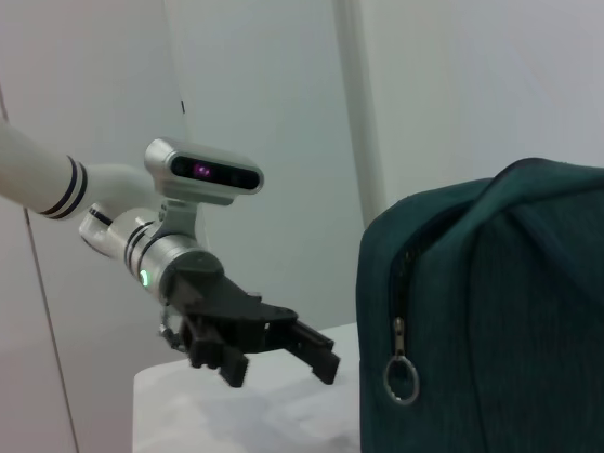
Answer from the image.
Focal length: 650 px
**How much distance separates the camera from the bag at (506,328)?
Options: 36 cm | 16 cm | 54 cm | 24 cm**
36 cm

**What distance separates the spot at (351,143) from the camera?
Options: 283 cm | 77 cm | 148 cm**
148 cm

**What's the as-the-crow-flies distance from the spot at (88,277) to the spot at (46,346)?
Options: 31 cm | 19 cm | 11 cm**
19 cm

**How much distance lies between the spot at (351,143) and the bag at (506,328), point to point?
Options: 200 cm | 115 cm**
115 cm

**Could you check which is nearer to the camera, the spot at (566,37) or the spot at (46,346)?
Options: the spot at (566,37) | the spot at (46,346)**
the spot at (566,37)

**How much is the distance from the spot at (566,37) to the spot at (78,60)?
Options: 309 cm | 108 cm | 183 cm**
108 cm

